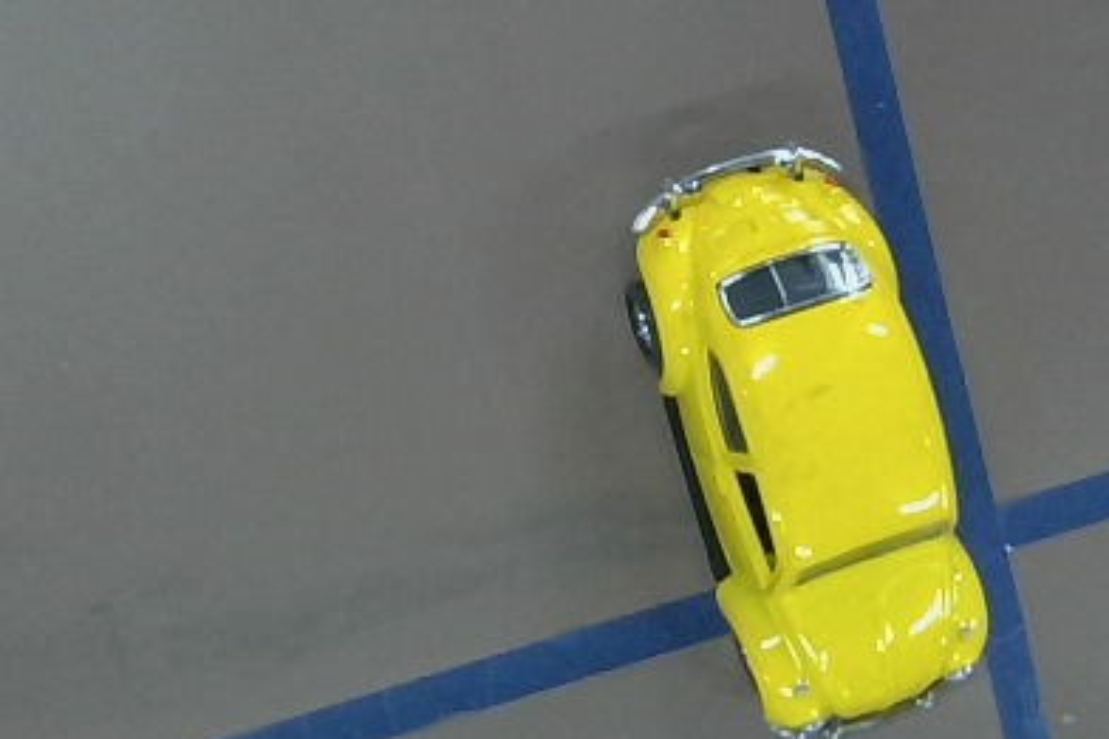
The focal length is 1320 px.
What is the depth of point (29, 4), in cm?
23.8
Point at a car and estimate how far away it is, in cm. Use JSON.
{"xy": [773, 329], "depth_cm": 22.7}
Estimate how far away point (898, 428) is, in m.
0.229
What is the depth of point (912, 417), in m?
0.230
